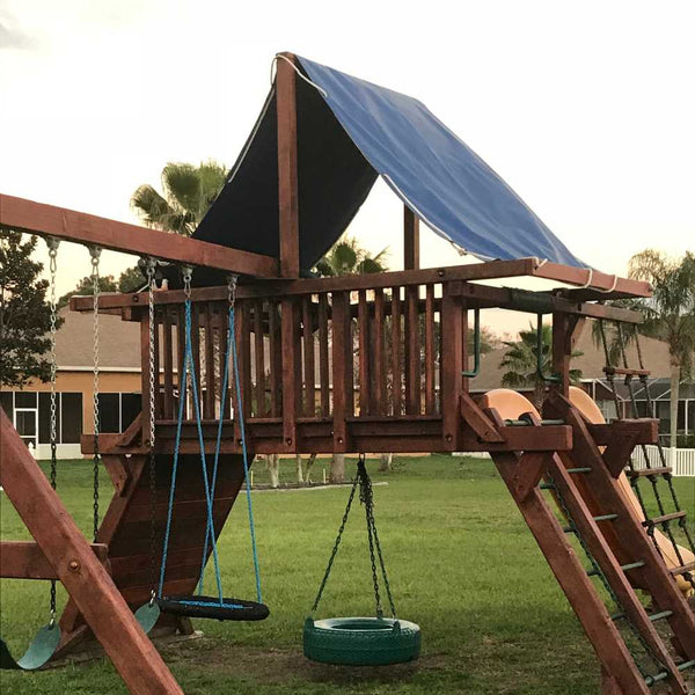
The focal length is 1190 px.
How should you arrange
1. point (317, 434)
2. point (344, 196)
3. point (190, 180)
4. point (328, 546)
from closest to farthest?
point (317, 434) → point (344, 196) → point (328, 546) → point (190, 180)

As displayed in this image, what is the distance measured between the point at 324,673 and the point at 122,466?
207cm

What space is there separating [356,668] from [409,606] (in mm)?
2725

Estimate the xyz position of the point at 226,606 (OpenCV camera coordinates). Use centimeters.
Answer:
(-64, 136, 624)

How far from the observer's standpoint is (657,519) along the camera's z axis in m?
8.54

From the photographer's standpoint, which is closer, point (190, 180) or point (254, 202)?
point (254, 202)

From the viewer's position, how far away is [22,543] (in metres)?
5.62

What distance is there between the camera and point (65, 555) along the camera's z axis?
545cm

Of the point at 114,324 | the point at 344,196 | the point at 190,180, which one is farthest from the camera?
the point at 114,324

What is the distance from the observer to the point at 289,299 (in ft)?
25.7

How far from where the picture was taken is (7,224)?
223 inches

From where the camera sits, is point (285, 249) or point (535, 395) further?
point (535, 395)

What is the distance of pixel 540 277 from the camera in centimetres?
725

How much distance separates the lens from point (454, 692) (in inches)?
302

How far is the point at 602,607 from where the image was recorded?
692cm

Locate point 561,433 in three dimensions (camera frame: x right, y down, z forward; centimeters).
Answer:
(124, 50, 689)

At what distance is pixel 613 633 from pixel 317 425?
2.26 metres

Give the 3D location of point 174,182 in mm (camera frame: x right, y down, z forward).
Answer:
(-4638, -4421, 31844)

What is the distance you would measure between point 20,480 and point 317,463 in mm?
32736

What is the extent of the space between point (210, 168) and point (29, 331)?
7.31 meters

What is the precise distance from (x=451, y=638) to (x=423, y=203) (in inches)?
145

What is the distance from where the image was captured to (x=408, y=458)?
4256 cm
